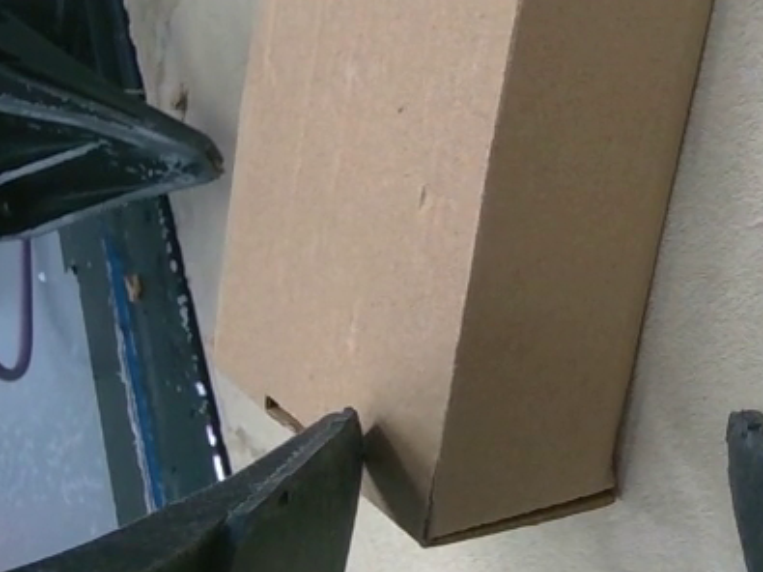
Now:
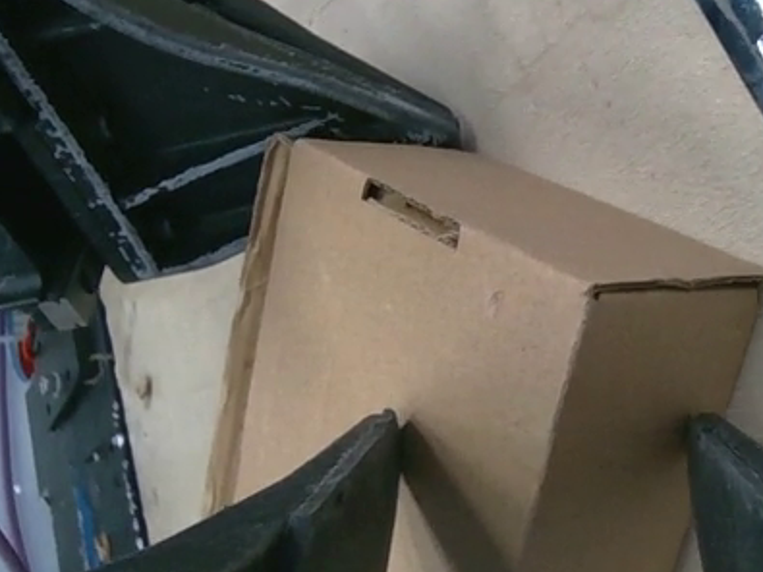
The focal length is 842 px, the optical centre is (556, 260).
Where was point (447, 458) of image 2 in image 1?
moved
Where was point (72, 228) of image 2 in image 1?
moved
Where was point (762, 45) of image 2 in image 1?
out of view
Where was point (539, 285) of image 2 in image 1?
out of view
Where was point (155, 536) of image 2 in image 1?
[190, 252]
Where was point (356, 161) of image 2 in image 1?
out of view
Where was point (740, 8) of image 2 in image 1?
out of view
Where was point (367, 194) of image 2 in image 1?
out of view
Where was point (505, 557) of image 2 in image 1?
out of view
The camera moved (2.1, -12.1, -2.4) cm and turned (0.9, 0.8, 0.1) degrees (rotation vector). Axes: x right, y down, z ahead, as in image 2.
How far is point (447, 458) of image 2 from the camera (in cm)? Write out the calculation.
In image 1: it moved, so can't triangulate
Depth ≈ 14.1 cm
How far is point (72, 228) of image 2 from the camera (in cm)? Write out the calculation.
In image 1: it moved, so can't triangulate
Depth ≈ 18.5 cm
